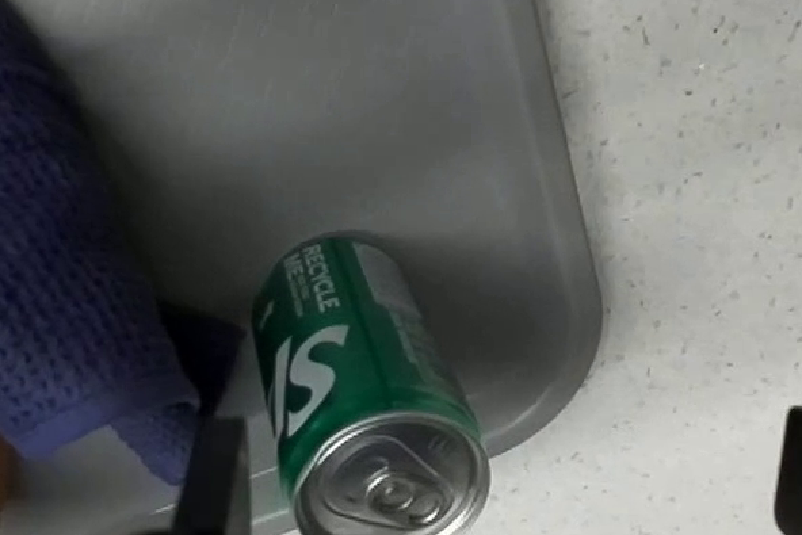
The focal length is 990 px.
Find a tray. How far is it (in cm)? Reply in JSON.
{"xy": [281, 10], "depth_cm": 29.7}
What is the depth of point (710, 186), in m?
0.351
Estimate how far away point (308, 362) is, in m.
0.278
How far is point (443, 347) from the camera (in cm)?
36.9
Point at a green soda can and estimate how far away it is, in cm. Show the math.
Location: (382, 457)
Opposite edges: (272, 428), (449, 372)
Size in pixels = sqrt((449 - 272)^2 + (428 - 372)^2) = 186 px
Real size ≈ 5.2 cm
Depth = focal length * real size / size in pixels = 990 * 5.2 / 186 = 27.7 cm
